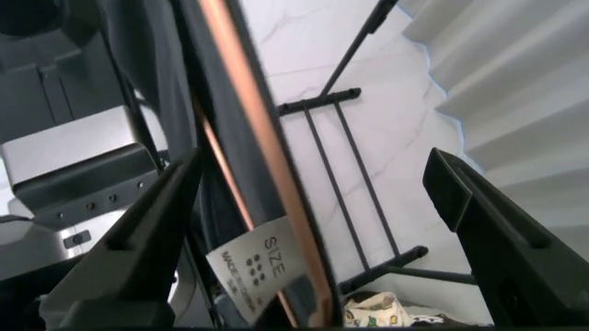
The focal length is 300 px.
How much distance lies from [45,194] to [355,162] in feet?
3.464

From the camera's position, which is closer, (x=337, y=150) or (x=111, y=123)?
(x=111, y=123)

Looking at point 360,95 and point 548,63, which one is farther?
point 360,95

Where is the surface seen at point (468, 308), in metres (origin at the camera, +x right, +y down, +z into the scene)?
(0.720, 0.582, 1.195)

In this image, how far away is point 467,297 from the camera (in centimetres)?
120.4

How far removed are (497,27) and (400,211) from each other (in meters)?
0.786

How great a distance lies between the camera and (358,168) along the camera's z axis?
1231 mm

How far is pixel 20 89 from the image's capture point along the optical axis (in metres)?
0.342

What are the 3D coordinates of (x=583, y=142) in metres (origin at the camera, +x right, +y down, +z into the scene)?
(0.950, -0.073, 0.958)

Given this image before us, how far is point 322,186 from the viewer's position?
1.178 metres

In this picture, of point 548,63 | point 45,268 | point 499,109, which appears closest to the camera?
point 45,268

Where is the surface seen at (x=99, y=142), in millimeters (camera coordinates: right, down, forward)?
(-218, -27, 337)

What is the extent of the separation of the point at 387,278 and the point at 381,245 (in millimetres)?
128

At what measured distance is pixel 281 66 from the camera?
1.275 meters

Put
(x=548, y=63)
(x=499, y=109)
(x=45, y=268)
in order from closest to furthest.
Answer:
(x=45, y=268) < (x=548, y=63) < (x=499, y=109)

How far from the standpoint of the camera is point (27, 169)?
32.0 centimetres

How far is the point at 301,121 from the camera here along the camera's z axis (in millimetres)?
1229

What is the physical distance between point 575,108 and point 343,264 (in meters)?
0.915

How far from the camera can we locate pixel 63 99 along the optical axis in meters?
0.346

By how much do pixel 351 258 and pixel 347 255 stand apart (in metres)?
0.019

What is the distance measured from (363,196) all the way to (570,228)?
27.38 inches

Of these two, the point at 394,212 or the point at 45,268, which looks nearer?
the point at 45,268

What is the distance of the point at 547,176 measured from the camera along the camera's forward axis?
1.021m
